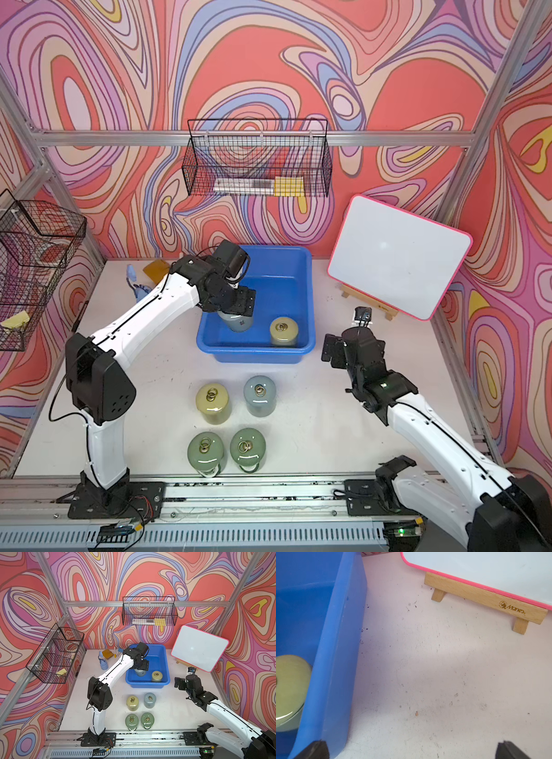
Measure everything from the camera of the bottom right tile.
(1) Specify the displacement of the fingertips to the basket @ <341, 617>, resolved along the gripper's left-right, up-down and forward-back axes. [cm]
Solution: Left by 8.3 cm, up by 3.3 cm and forward by 12.7 cm.
